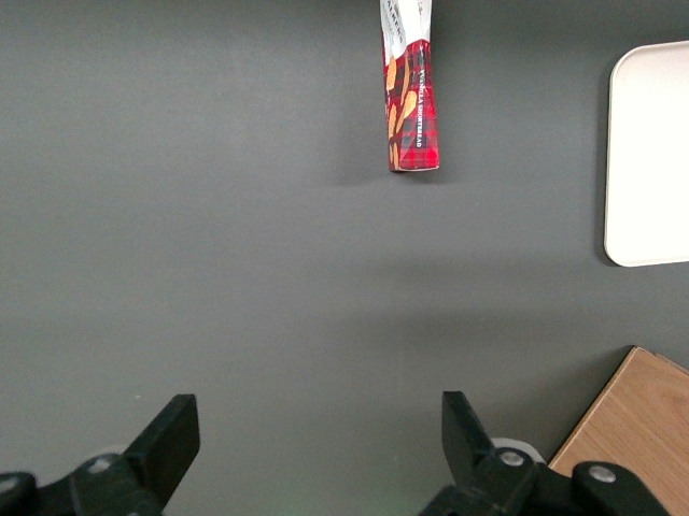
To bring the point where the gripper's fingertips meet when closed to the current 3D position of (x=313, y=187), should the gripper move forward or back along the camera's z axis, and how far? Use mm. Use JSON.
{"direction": "forward", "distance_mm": 366}

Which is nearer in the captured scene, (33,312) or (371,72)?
(371,72)

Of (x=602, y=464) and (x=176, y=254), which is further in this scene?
(x=176, y=254)

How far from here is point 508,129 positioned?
1.677 feet

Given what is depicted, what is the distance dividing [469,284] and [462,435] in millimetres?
458

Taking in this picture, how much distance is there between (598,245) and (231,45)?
523mm

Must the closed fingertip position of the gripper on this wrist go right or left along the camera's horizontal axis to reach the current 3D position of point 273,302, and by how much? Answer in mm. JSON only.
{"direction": "left", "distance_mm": 87}

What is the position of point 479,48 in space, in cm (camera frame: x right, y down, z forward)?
(15.6, -25.4, 49.1)

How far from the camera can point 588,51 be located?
489mm

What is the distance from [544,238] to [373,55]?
315 mm

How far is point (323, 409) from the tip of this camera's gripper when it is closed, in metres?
0.467

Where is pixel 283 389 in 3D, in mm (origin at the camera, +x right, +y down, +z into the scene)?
(-91, 180, 596)

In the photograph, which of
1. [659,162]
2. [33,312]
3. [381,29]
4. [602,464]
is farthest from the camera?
[33,312]

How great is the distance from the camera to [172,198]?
534mm

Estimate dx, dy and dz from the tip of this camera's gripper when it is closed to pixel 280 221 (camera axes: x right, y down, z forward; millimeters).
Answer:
(-74, -106, 376)

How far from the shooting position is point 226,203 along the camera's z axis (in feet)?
1.755

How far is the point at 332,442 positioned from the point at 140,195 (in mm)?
436

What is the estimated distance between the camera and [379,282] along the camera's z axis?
1.828ft

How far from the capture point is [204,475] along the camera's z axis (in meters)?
0.632

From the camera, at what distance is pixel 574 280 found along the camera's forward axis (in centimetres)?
55.4

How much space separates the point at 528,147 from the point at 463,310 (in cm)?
22.3

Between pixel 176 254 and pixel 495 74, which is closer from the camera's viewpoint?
pixel 495 74

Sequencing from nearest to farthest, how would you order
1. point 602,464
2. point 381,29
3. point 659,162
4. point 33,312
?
point 602,464, point 381,29, point 659,162, point 33,312

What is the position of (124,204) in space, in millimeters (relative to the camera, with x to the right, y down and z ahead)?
(-288, -76, 537)

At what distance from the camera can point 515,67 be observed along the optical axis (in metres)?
0.495

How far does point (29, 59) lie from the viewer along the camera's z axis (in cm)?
49.8

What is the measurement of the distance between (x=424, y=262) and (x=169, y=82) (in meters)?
0.388
